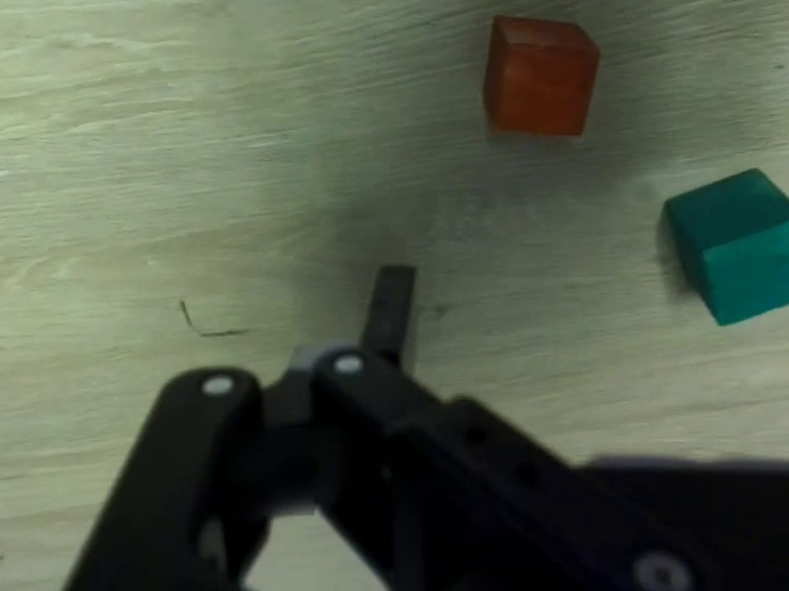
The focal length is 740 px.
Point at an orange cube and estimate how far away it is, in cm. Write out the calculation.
Location: (541, 65)
Edges: (533, 133), (547, 20)
Span in pixels = sqrt((547 - 533)^2 + (133 - 20)^2) = 114 px
Physical span: about 4.8 cm
Depth = focal length * physical span / span in pixels = 740 * 4.8 / 114 = 31.2 cm
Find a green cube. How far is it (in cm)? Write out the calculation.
Location: (739, 227)
Edges: (721, 180), (767, 311)
Span in pixels = sqrt((767 - 721)^2 + (311 - 180)^2) = 139 px
Physical span: about 6.8 cm
Depth = focal length * physical span / span in pixels = 740 * 6.8 / 139 = 36.2 cm
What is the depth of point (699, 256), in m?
0.347
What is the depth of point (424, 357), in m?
0.414
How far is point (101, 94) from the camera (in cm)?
31.6
